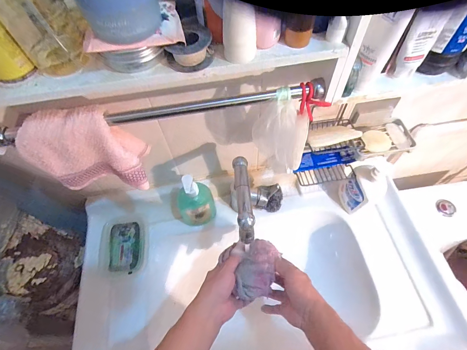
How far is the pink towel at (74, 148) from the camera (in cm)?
42.7
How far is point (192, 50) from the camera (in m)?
0.301
